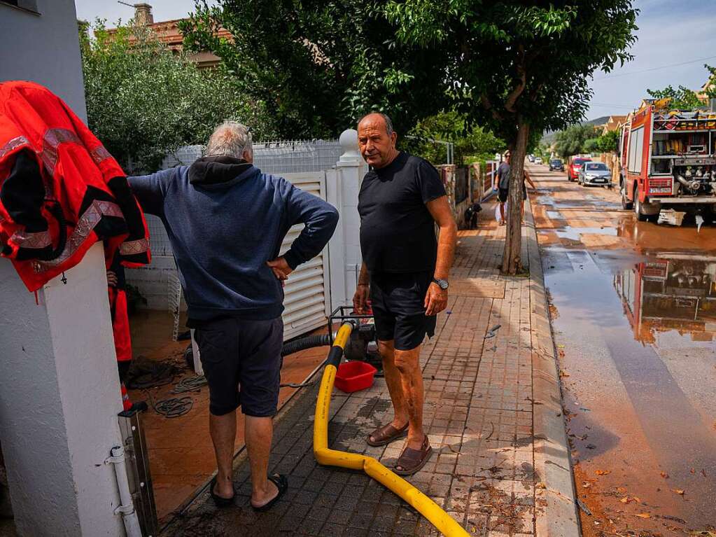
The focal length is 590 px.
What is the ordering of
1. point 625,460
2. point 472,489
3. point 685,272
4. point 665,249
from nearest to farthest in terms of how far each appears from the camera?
point 472,489 < point 625,460 < point 685,272 < point 665,249

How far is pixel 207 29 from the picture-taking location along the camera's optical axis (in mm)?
9422

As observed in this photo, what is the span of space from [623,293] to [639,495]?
19.6 ft

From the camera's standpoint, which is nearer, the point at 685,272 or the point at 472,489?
the point at 472,489

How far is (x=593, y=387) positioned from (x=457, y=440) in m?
2.15

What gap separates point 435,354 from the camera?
5.87m

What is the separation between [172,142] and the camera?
803cm

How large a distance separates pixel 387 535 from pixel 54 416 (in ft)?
5.46

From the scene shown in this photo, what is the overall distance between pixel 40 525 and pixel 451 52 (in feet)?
28.2

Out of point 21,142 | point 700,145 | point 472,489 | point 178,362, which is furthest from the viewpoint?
point 700,145

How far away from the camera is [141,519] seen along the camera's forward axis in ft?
9.27

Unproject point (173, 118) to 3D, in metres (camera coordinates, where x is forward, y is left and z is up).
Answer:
(8.16, 2.55, 2.07)

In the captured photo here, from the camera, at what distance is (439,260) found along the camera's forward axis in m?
3.46

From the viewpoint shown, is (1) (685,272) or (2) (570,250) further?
(2) (570,250)

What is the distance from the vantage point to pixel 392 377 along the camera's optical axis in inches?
153

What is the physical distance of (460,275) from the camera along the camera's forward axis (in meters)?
10.1

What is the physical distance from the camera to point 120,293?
3.19m

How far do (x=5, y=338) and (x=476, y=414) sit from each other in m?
3.16

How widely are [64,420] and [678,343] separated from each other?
21.0ft

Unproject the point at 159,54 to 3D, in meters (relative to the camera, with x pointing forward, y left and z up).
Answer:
(12.05, 4.04, 4.37)

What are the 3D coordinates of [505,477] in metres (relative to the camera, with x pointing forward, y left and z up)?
(3.50, -0.88, -1.24)

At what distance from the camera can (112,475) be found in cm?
265
